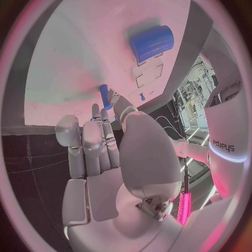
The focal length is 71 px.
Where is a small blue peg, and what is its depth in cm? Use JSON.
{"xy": [105, 96], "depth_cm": 13.0}
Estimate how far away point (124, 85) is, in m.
0.17
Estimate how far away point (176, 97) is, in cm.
59.8
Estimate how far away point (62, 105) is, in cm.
13.2
